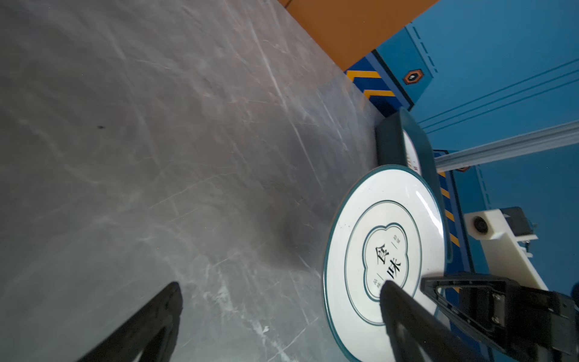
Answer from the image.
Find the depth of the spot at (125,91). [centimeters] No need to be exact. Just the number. 19
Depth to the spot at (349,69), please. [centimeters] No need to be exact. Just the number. 52
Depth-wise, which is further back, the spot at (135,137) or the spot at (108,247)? spot at (135,137)
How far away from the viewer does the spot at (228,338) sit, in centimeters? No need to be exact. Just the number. 21
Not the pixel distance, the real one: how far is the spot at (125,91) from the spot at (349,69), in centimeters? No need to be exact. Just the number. 49
